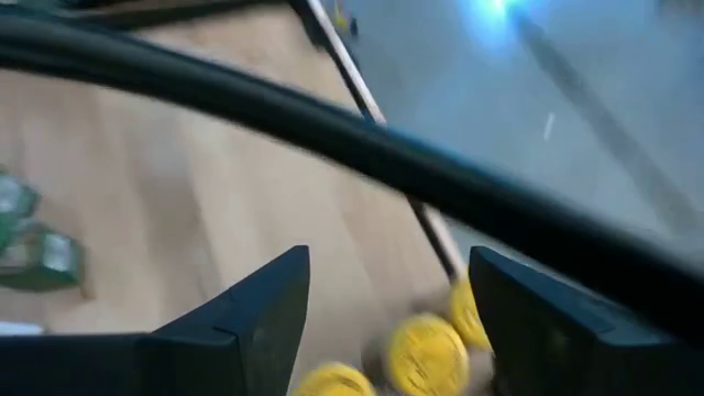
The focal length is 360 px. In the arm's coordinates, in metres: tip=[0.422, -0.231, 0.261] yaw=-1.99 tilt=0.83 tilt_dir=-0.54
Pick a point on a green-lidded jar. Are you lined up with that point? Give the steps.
Green-lidded jar: pixel (40, 259)
Where the gripper would land if lowered vertically: (335, 334)
Gap right in the image ≈ -0.244 m
Gap up in the image ≈ 0.050 m
Image right, in the arm's axes = (cos(yaw), sin(yaw)) = (cos(-1.99), sin(-1.99)) = (-0.407, -0.913)
Image up, in the arm's axes = (-sin(yaw), cos(yaw)) = (0.913, -0.407)
Move = gap right × image right + gap up × image up = -0.244 × (-0.407, -0.913) + 0.050 × (0.913, -0.407) = (0.145, 0.202) m
New position = tip + move = (0.422, -0.231) + (0.145, 0.202) = (0.567, -0.029) m
Distance to move = √(0.145² + 0.202²) = 0.249 m
Lined up (within 0.02 m)? 0.249 ≥ 0.02, so no
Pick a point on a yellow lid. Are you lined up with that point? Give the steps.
Yellow lid: pixel (426, 359)
Where the gripper would land if lowered vertically: (335, 334)
Gap right in the image ≈ 0.046 m
Gap up in the image ≈ -0.023 m
Image right, in the arm's axes = (cos(yaw), sin(yaw)) = (cos(-1.99), sin(-1.99)) = (-0.407, -0.913)
Image up, in the arm's axes = (-sin(yaw), cos(yaw)) = (0.913, -0.407)
Move = gap right × image right + gap up × image up = 0.046 × (-0.407, -0.913) + (-0.023) × (0.913, -0.407) = (-0.040, -0.033) m
New position = tip + move = (0.422, -0.231) + (-0.040, -0.033) = (0.382, -0.264) m
Distance to move = √((-0.040)² + (-0.033)²) = 0.052 m
Lined up (within 0.02 m)? 0.052 ≥ 0.02, so no
